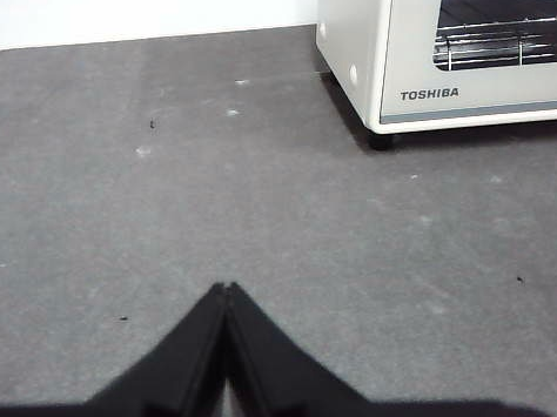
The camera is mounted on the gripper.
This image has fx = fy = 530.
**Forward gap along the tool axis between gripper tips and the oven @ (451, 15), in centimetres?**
approximately 26.3 centimetres

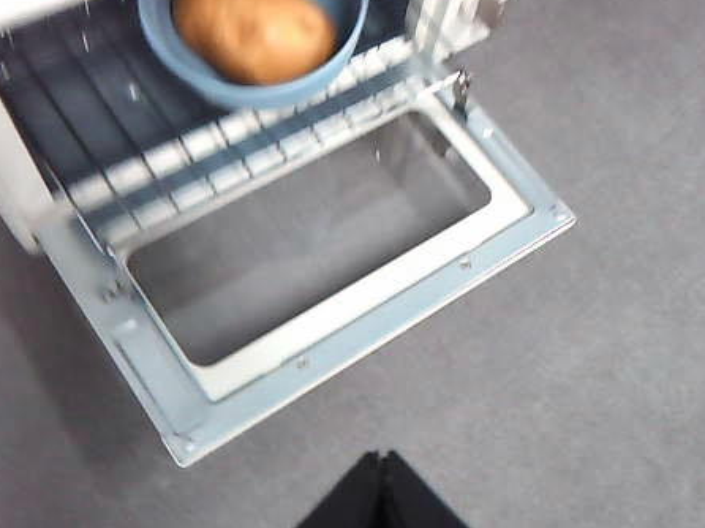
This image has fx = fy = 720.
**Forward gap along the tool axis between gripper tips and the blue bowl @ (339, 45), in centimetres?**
approximately 33.2 centimetres

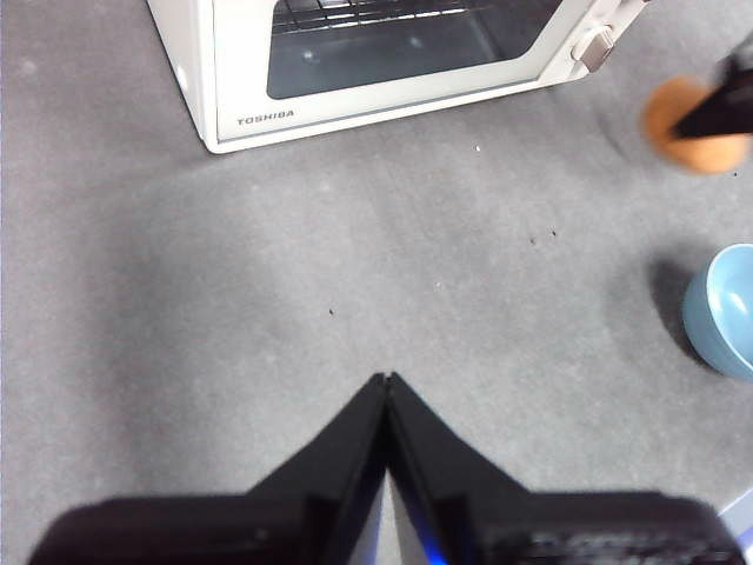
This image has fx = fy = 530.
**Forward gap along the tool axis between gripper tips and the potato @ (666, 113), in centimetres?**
approximately 34.7 centimetres

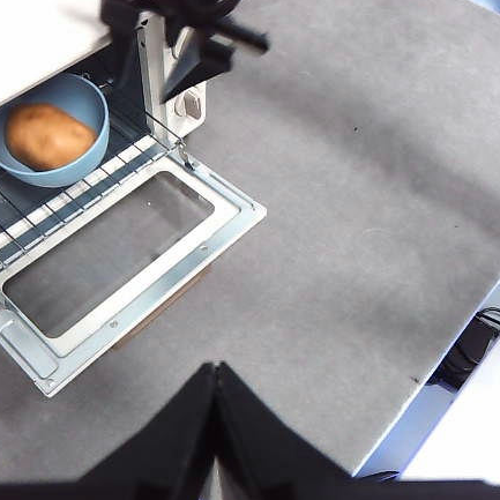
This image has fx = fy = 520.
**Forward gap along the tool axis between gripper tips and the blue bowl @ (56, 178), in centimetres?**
approximately 40.8 centimetres

